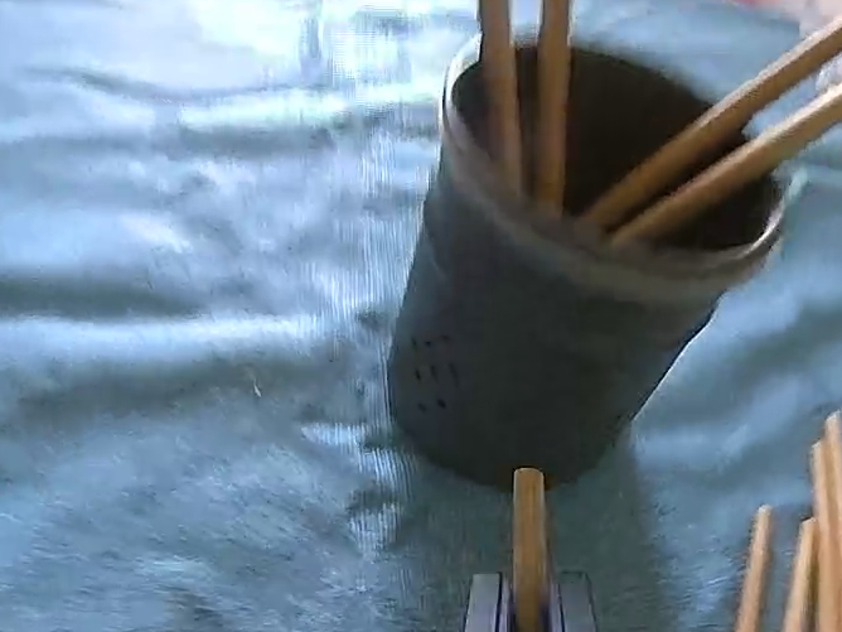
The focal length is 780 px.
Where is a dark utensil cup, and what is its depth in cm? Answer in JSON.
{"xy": [533, 337], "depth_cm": 16.9}
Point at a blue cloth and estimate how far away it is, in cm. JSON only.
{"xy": [8, 491], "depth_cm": 17.8}
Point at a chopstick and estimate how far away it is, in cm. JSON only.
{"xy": [743, 167], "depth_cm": 17.5}
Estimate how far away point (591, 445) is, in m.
0.214
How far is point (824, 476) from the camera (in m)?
0.256
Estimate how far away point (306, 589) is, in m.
0.190
